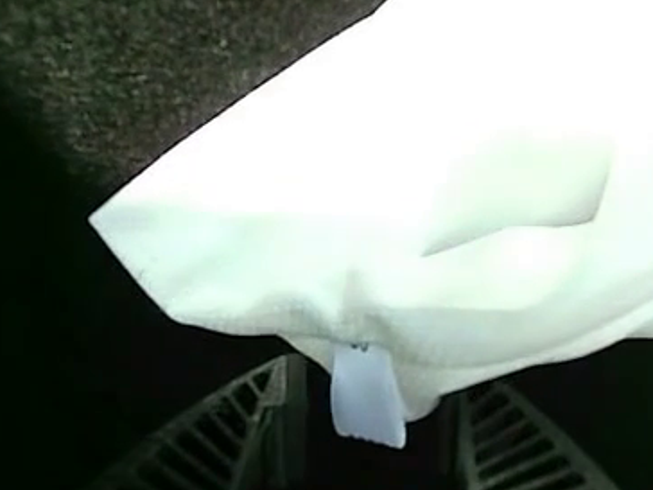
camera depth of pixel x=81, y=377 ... 17 cm.
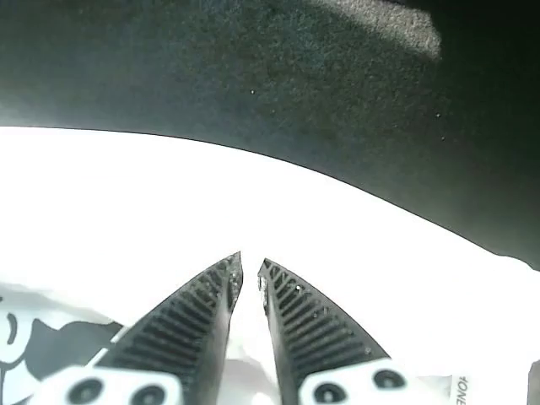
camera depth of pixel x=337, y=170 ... 17 cm.
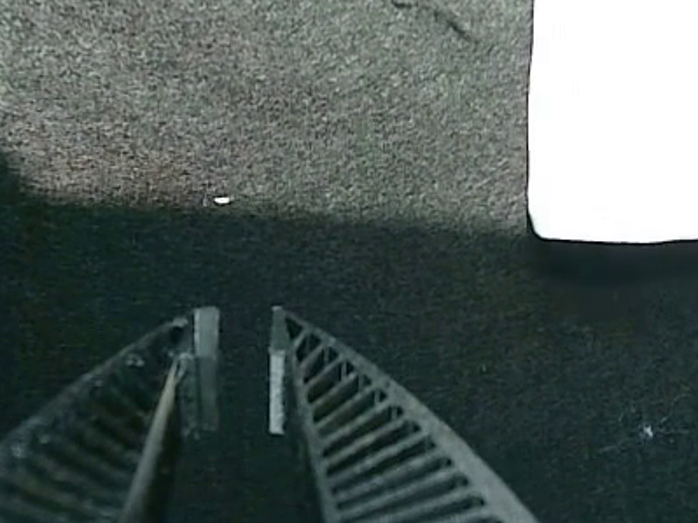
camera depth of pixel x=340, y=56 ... 20 cm.
